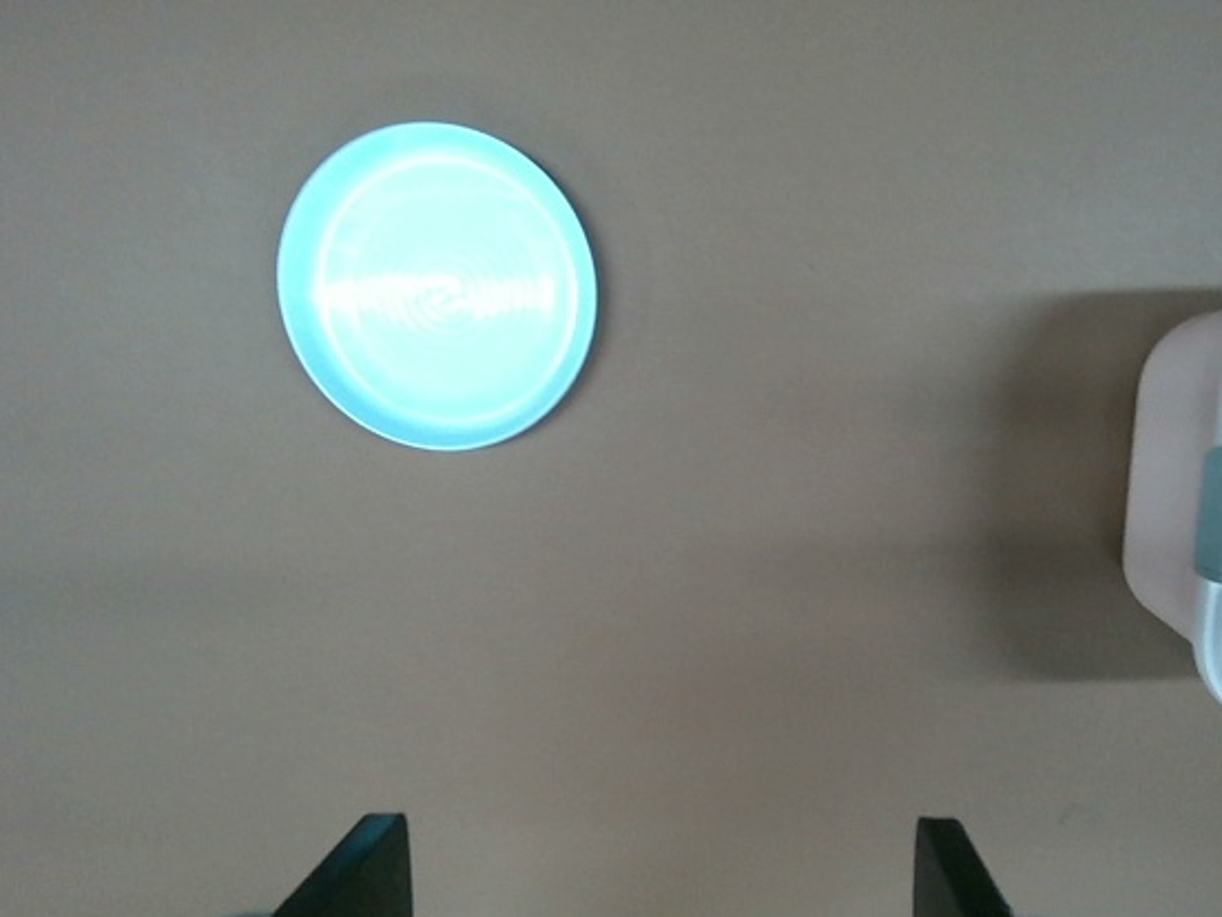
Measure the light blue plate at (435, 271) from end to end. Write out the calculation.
Actual size ≈ 18.4 cm
Opposite edges: (437, 125), (437, 448)
Apparent size = 448 - 125 = 323 px
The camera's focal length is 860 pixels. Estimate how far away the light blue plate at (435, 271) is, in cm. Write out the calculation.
Distance from the camera = focal length × actual size / apparent size = 860 × 18.4 / 323 = 49.0 cm
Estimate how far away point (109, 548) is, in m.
0.548
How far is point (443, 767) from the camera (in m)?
0.591
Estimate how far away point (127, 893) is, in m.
0.607
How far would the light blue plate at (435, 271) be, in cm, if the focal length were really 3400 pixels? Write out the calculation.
Distance from the camera = focal length × actual size / apparent size = 3400 × 18.4 / 323 = 193.7 cm
